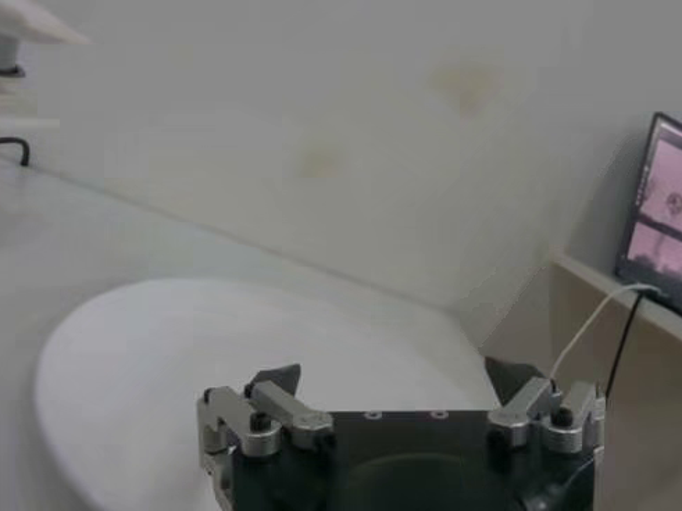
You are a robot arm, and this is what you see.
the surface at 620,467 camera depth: 47 centimetres
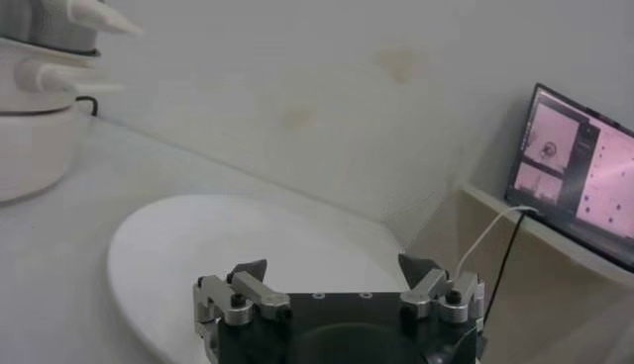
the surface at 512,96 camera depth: 70 centimetres
